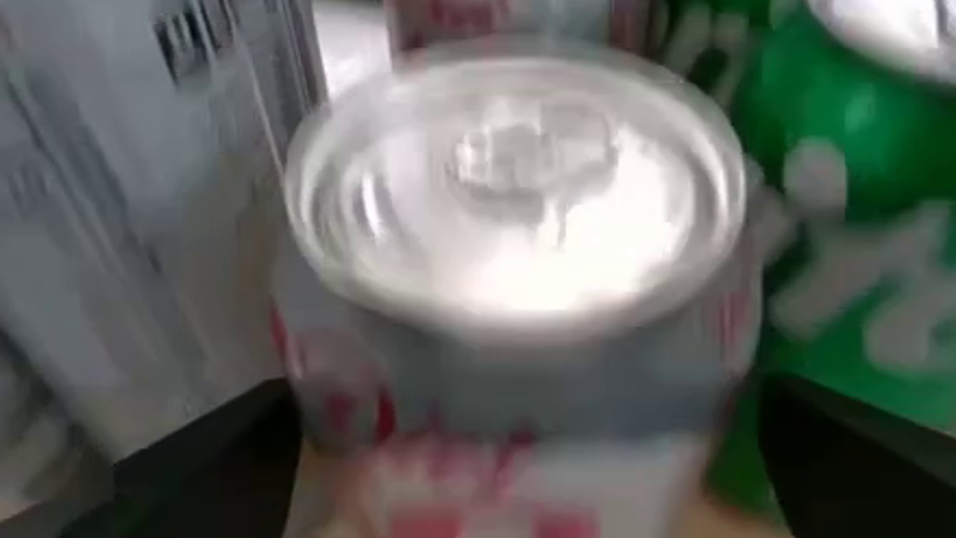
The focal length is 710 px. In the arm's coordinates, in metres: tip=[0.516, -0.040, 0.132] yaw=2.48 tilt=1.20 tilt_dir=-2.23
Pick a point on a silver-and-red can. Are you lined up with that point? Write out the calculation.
Silver-and-red can: pixel (515, 323)
Going straight down, the gripper lands at: (527, 420)
Gap right in the picture ≈ -0.004 m
Gap up in the picture ≈ -0.016 m, after correcting for the viewing angle (in raw pixels, the point is above the landing spot)
Picture right, in the arm's axes = (cos(yaw), sin(yaw)) = (cos(2.48), sin(2.48)) = (-0.789, 0.614)
Picture up, in the arm's axes = (-sin(yaw), cos(yaw)) = (-0.614, -0.789)
Move = gap right × picture right + gap up × picture up = -0.004 × (-0.789, 0.614) + (-0.016) × (-0.614, -0.789) = (0.013, 0.010) m
Target = tip + move = (0.516, -0.040) + (0.013, 0.010) = (0.529, -0.030) m
Distance to move = √(0.013² + 0.010²) = 0.016 m
Lined up (within 0.02 m)? 0.016 < 0.02, so yes
